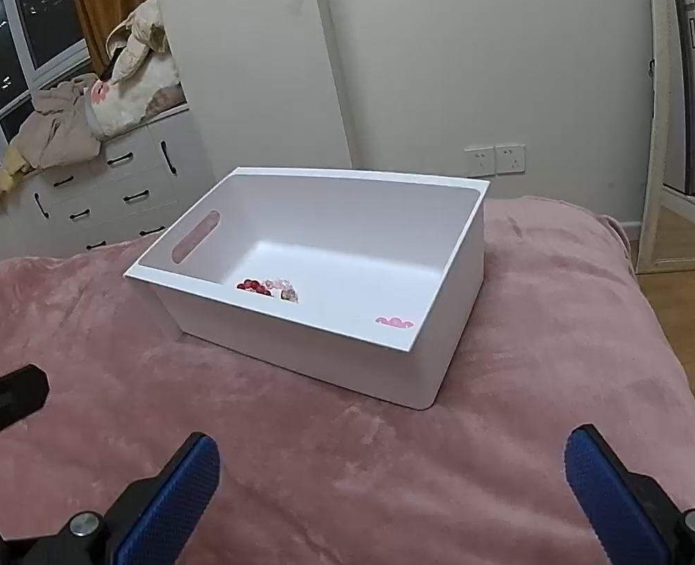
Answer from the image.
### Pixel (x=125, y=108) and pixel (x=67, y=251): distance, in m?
0.855 m

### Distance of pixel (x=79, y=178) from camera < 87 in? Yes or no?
yes

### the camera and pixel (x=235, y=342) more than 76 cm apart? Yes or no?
no

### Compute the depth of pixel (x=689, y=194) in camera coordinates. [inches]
56.1 in

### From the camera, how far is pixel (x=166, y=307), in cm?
41.0 cm

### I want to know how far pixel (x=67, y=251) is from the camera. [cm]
175.3 cm

